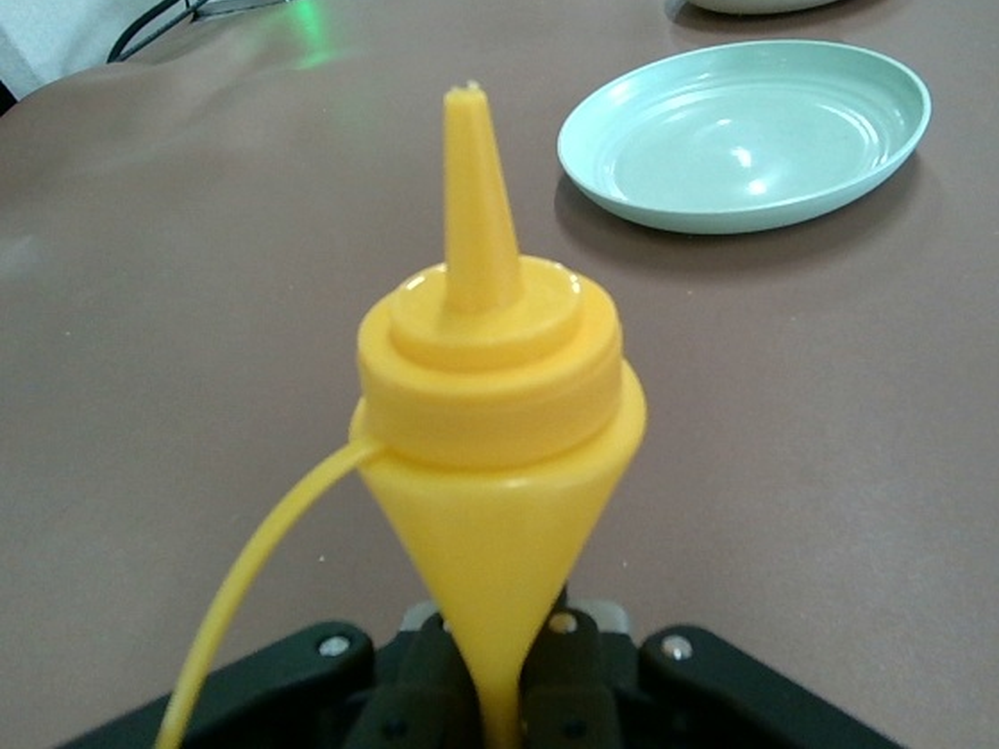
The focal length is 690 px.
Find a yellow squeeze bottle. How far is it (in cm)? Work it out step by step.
Location: (503, 413)
Opposite edges: (359, 371), (624, 469)
Span in pixels = sqrt((624 - 359)^2 + (469 - 371)^2) = 283 px
Physical span ≈ 3.9 cm
Distance from the camera = focal length * physical span / span in pixels = 690 * 3.9 / 283 = 9.5 cm
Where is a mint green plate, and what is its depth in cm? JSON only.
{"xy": [744, 136], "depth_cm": 40.2}
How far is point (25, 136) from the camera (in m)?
0.697
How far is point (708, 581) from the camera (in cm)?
21.3
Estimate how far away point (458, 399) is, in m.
0.088
